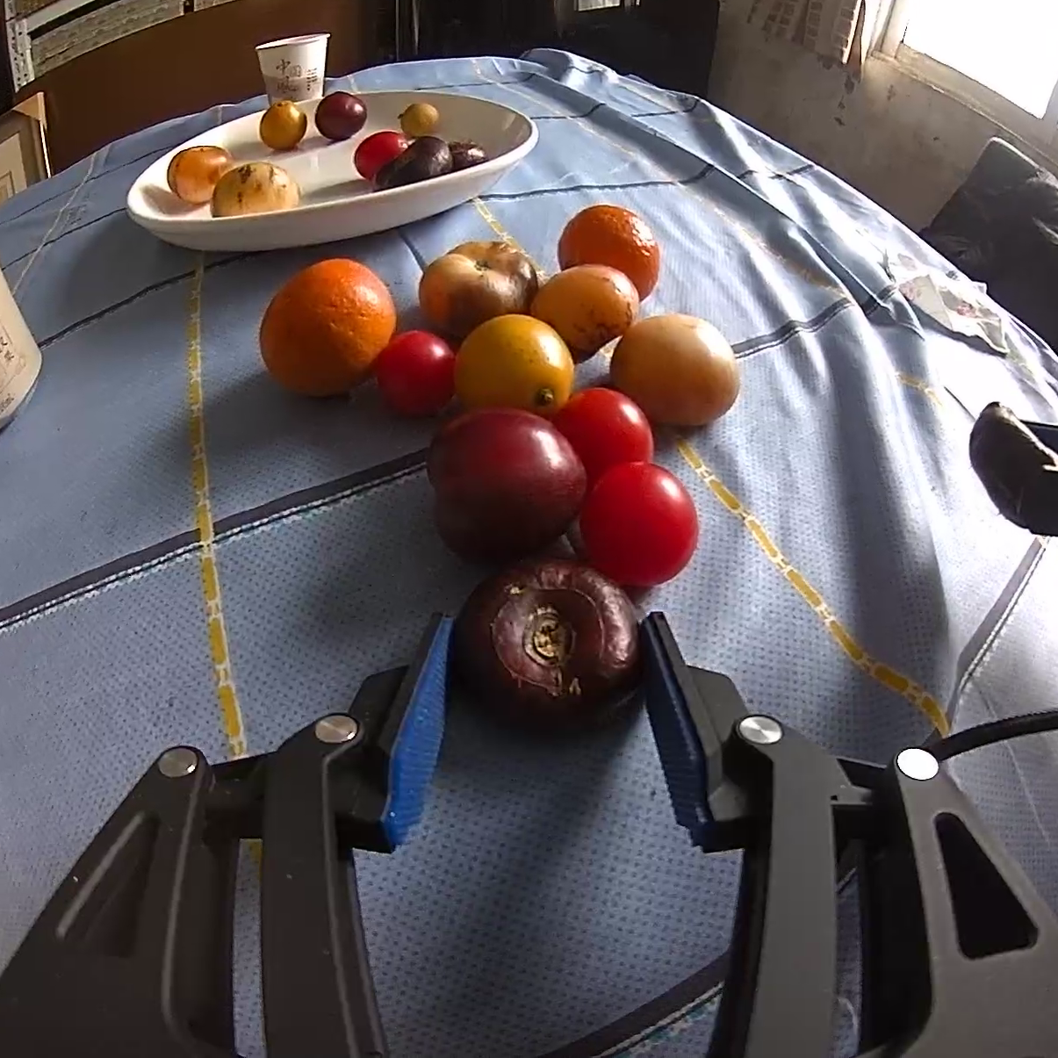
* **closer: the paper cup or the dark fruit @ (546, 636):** the dark fruit
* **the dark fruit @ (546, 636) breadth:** 1.6in
